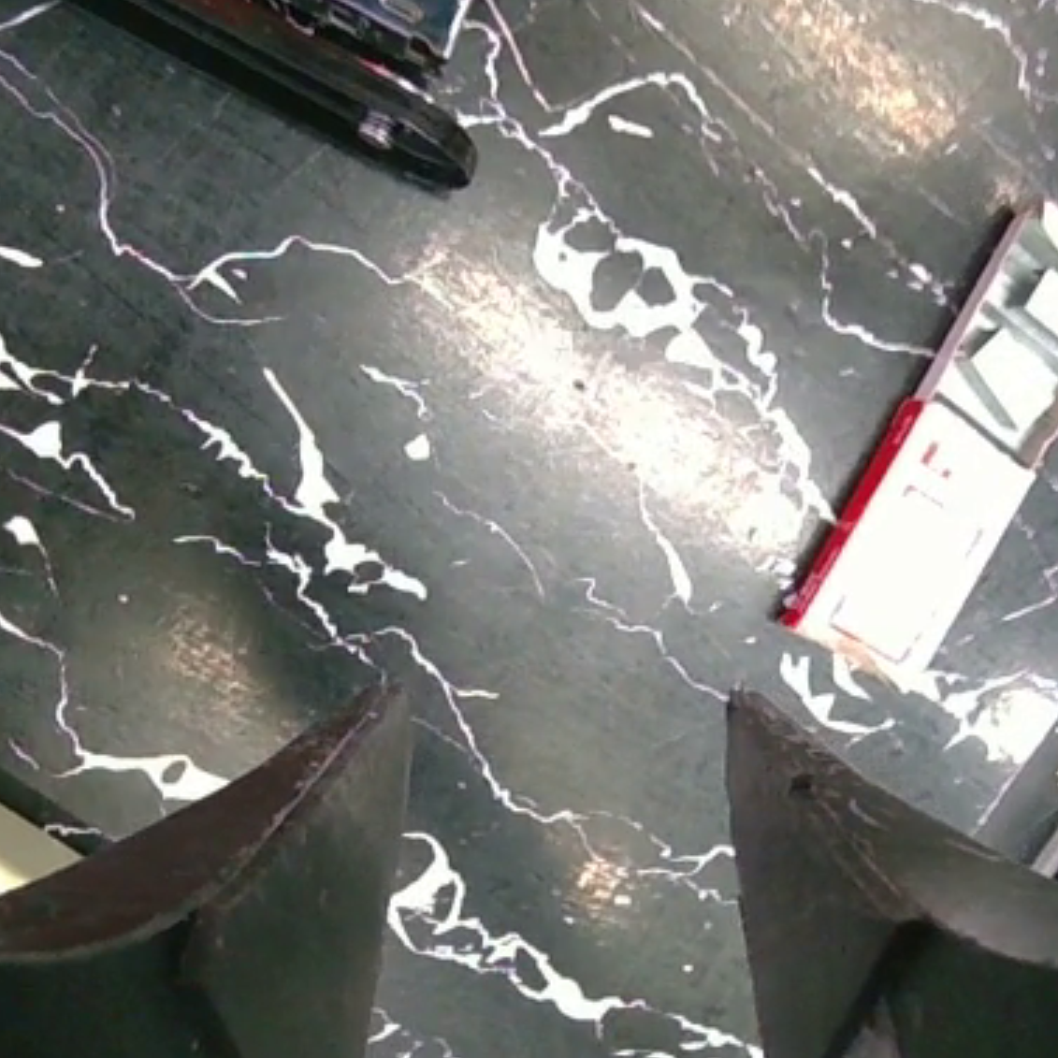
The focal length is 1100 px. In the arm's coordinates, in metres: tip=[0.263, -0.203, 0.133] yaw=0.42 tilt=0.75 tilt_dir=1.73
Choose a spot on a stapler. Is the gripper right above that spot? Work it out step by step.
Stapler: at (326, 1)
Going straight down, the gripper lands at: (451, 579)
Gap right in the picture ≈ -0.028 m
Gap up in the picture ≈ 0.122 m
Picture right, in the arm's axes = (cos(yaw), sin(yaw)) = (cos(0.42), sin(0.42)) = (0.913, 0.408)
Picture up, in the arm's axes = (-sin(yaw), cos(yaw)) = (-0.408, 0.913)
Move = gap right × picture right + gap up × picture up = -0.028 × (0.913, 0.408) + 0.122 × (-0.408, 0.913) = (-0.075, 0.100) m
New position = tip + move = (0.263, -0.203) + (-0.075, 0.100) = (0.188, -0.103) m
Distance to move = √((-0.075)² + 0.100²) = 0.125 m
Lined up (within 0.02 m)? 0.125 ≥ 0.02, so no
